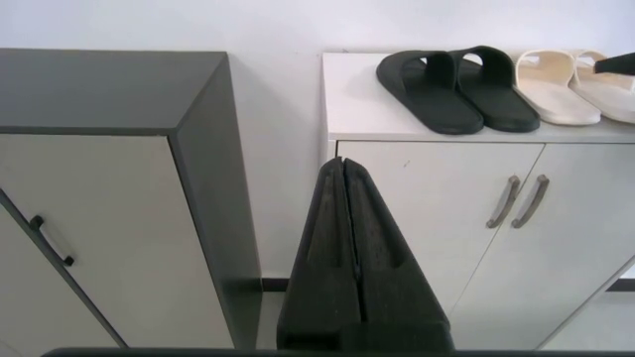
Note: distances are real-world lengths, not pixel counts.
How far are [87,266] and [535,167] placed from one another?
655 mm

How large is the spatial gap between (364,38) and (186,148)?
332 mm

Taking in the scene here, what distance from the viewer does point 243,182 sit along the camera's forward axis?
684mm

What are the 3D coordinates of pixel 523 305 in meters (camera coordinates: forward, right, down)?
(0.587, 0.378, 0.225)

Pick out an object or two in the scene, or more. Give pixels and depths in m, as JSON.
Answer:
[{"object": "white cabinet", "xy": [436, 198], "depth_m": 0.410}]

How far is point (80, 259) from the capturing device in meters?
0.50

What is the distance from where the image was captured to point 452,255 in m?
0.49

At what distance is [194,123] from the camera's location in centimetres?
40.3

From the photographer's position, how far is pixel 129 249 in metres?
0.48

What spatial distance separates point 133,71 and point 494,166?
0.49m

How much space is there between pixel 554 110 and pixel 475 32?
0.20 metres

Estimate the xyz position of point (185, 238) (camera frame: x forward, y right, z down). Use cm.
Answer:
(46.3, -18.9, 8.0)

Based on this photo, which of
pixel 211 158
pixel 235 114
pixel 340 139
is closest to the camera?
pixel 340 139

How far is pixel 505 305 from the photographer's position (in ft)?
1.93

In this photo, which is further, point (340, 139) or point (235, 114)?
point (235, 114)

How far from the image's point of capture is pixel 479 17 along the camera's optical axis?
0.50m

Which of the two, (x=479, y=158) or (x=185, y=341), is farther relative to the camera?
(x=185, y=341)

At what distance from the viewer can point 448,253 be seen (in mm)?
485
